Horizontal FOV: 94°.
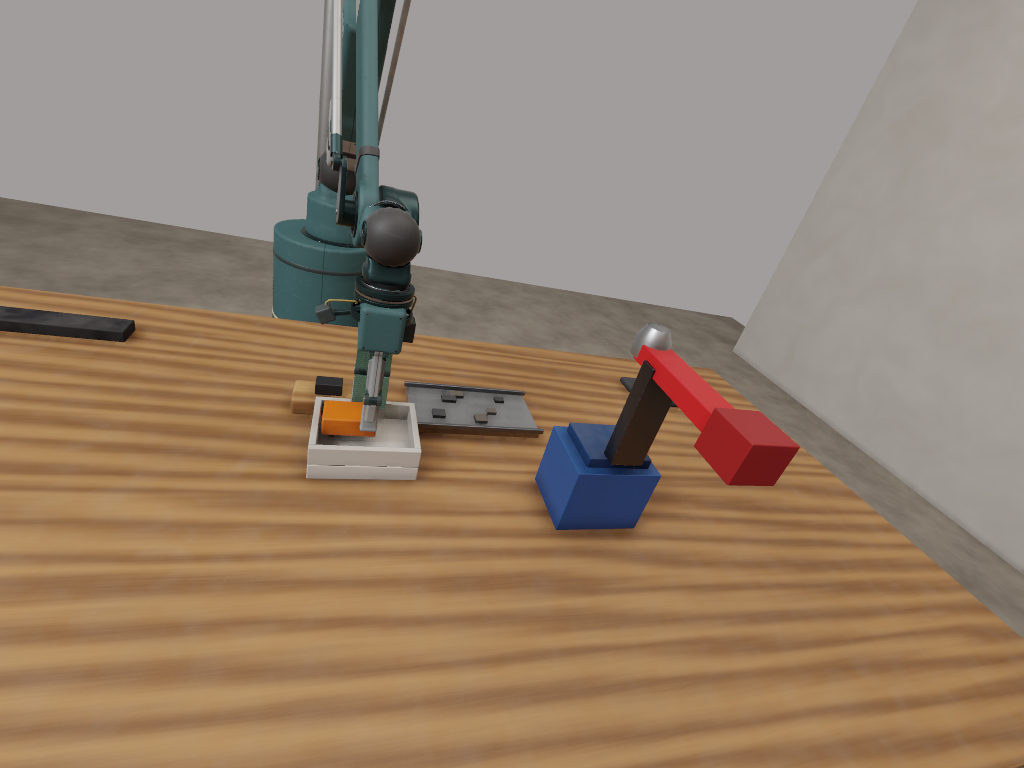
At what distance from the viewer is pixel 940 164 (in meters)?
3.04

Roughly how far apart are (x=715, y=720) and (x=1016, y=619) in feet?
8.76

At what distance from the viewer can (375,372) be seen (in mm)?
761

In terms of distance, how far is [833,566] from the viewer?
0.94 meters

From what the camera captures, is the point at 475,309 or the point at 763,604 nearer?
the point at 763,604

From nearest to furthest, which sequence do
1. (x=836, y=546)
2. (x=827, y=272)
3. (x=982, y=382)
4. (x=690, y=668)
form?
1. (x=690, y=668)
2. (x=836, y=546)
3. (x=982, y=382)
4. (x=827, y=272)

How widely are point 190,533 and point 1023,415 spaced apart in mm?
3714

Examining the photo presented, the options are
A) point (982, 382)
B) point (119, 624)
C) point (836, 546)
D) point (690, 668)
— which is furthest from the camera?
point (982, 382)

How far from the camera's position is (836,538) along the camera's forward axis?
1.02 meters

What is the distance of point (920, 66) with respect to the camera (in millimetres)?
3201

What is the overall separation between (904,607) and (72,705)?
4.031 ft

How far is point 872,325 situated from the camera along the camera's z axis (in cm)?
335.4

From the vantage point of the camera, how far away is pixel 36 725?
1.476ft

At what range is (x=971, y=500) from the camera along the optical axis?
2.76 m

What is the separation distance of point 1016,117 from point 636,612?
149.16 inches

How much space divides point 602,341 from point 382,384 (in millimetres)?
3285

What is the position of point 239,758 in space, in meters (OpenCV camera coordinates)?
(-0.264, 0.362, 0.466)

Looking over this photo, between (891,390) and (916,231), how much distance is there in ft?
3.43

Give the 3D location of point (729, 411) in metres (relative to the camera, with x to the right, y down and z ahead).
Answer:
(0.256, 0.032, 0.567)

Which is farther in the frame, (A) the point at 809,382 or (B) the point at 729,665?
(A) the point at 809,382

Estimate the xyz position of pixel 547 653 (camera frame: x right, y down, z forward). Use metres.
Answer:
(0.047, 0.356, 0.637)

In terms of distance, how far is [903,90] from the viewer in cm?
329.0
